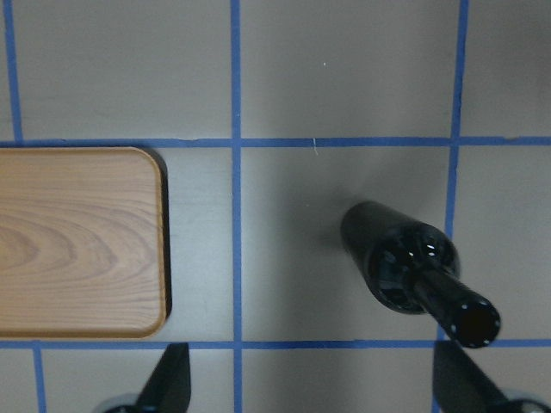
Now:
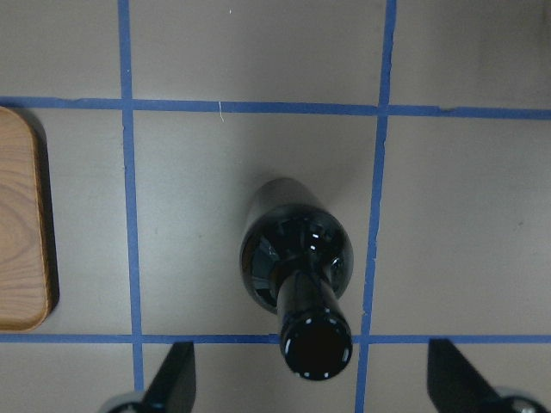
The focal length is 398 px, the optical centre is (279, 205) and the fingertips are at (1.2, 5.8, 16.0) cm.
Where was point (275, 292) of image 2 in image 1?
[408, 291]
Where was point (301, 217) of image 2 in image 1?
[414, 232]
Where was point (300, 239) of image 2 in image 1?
[419, 250]
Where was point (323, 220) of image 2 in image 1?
[433, 233]
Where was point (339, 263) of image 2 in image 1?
[454, 267]
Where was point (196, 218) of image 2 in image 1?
[292, 238]
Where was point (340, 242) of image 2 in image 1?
[450, 250]
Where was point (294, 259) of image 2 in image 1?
[419, 265]
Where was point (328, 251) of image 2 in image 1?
[443, 258]
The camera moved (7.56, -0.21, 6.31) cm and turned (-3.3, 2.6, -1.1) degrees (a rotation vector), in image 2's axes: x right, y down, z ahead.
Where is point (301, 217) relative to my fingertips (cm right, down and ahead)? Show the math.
In image 1: (414, 232)
Lens distortion: small
With the camera's turn undone = (414, 232) rotated by (3.3, -2.6, 1.1) degrees = (394, 211)
Parallax in x = 394 - 301 = 93 px
Pixels from centre = 394 - 279 = 115 px
Depth = (focal length * move right - pixels from centre * move ahead) / parallax = (398 * 7.56 - 115 * 6.31) / 93 = (3008.88 - 725.65) / 93 = 2283.23 / 93 = 24.6 cm
Right of the camera = (x - centre x) * depth / focal length = (301 - 279) * 24.6 / 398 = 1.4 cm
Down from the camera = (y - centre y) * depth / focal length = (217 - 205) * 24.6 / 398 = 0.7 cm
From the fingertips = (right, down, depth) - fingertips = (1.4, 0.7, 24.6) - (1.2, 5.8, 16.0) = (0.2, -5.1, 8.6) cm
Between the fingers? no
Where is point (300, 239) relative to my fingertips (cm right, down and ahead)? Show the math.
In image 1: (419, 250)
Lens distortion: small
With the camera's turn undone = (419, 250) rotated by (3.3, -2.6, 1.1) degrees = (398, 229)
Parallax in x = 398 - 300 = 98 px
Pixels from centre = 398 - 279 = 119 px
Depth = (focal length * move right - pixels from centre * move ahead) / parallax = (398 * 7.56 - 119 * 6.31) / 98 = (3008.88 - 750.89) / 98 = 2257.99 / 98 = 23.0 cm
Right of the camera = (x - centre x) * depth / focal length = (300 - 279) * 23.0 / 398 = 1.2 cm
Down from the camera = (y - centre y) * depth / focal length = (239 - 205) * 23.0 / 398 = 2.0 cm
From the fingertips = (right, down, depth) - fingertips = (1.2, 2.0, 23.0) - (1.2, 5.8, 16.0) = (0.0, -3.8, 7.0) cm
Between the fingers? no
